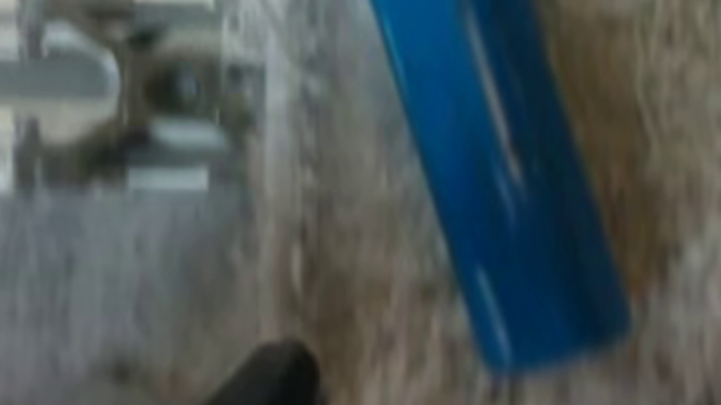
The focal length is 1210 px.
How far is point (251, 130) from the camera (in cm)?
14.0
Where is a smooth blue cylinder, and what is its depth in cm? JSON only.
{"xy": [521, 223], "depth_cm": 11.9}
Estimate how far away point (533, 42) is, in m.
0.12
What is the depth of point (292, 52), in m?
0.14
